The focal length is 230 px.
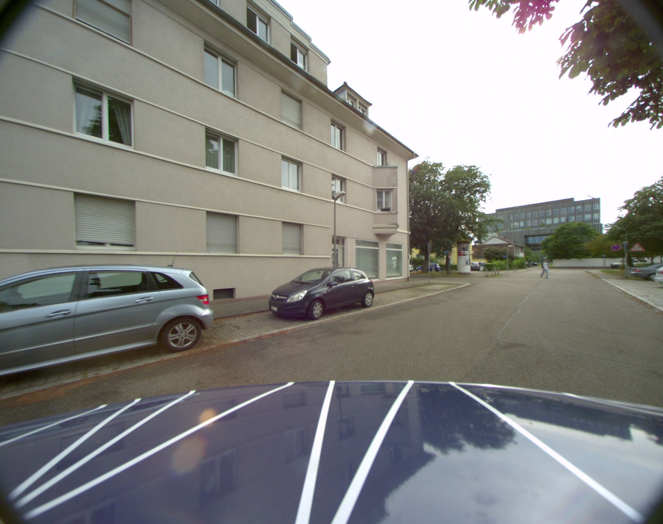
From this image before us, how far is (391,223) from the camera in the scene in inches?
599

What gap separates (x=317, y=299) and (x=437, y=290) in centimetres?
1007

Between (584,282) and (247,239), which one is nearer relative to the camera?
(247,239)

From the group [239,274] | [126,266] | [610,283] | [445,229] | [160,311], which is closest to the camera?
[160,311]

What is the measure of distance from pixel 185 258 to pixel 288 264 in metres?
4.07

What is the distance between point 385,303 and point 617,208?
28515mm

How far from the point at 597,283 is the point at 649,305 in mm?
11477

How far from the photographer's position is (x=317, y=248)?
11788 mm

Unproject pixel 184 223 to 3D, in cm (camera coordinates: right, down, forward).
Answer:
(-491, -137, 773)

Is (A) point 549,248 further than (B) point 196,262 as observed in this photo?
Yes

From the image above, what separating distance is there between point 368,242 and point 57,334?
1405cm

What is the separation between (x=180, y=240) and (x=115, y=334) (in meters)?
4.76

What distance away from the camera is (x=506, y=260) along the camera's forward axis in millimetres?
44089

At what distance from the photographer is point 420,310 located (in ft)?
27.6

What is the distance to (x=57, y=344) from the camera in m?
3.19

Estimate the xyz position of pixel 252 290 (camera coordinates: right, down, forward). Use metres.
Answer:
(-3.24, 1.05, 9.32)

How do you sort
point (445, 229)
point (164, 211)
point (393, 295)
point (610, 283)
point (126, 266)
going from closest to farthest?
1. point (126, 266)
2. point (164, 211)
3. point (393, 295)
4. point (610, 283)
5. point (445, 229)

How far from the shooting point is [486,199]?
28384 mm

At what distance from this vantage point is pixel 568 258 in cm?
5288

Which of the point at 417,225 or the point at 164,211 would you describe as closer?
the point at 164,211

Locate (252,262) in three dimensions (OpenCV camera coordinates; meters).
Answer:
(-3.23, -0.07, 9.38)

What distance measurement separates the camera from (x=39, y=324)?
10.2 ft

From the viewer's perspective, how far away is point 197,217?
7.97 metres
